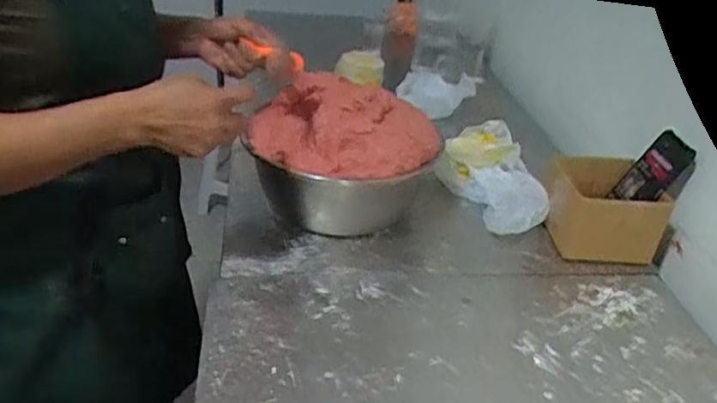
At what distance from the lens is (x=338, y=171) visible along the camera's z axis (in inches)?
30.39

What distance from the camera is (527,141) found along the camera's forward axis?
114.9cm

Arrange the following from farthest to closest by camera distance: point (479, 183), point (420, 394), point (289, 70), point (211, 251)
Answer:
point (211, 251), point (479, 183), point (289, 70), point (420, 394)

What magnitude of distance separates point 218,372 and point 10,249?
29.5 centimetres

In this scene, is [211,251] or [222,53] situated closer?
[222,53]

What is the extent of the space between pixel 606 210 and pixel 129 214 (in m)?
0.602

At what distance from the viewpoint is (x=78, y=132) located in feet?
2.000

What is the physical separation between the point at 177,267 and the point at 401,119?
1.103ft

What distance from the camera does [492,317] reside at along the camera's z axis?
2.443 feet

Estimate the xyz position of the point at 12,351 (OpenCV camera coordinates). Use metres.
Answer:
(-0.388, 0.168, 0.708)

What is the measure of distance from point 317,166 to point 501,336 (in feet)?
0.968

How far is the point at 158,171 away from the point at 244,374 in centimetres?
24.0

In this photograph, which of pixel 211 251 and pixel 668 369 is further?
pixel 211 251

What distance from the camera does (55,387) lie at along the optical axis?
737 millimetres

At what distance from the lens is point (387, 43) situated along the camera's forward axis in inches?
56.50

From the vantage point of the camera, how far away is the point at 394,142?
77.8 centimetres

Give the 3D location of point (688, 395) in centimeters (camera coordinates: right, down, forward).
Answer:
(35.3, 20.8, 67.5)

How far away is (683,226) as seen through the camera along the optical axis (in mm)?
850

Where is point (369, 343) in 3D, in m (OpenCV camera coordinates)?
(0.012, 0.157, 0.697)

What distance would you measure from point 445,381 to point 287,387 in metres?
0.166

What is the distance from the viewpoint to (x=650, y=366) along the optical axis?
0.710 metres

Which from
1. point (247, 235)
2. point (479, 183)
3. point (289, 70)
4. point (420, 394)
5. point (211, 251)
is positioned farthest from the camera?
point (211, 251)

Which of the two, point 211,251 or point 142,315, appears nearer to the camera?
point 142,315
